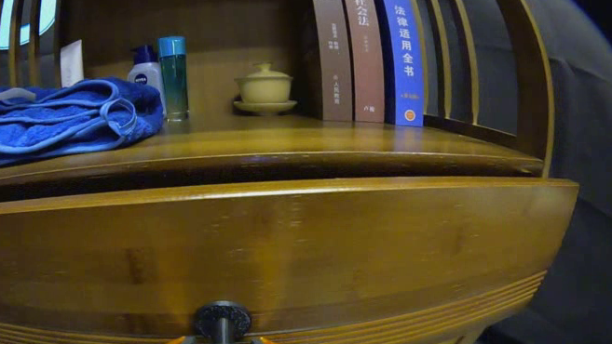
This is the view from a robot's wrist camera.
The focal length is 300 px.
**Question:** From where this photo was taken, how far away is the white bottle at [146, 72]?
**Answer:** 370 mm.

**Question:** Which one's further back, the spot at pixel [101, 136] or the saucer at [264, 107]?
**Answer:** The saucer at [264, 107].

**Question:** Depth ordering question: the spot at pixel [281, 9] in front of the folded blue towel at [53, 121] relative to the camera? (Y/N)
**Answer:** N.

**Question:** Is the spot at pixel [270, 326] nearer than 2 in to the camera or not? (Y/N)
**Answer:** N.

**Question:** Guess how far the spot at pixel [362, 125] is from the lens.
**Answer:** 315 mm.

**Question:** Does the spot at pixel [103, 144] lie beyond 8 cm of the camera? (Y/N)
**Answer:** Y.

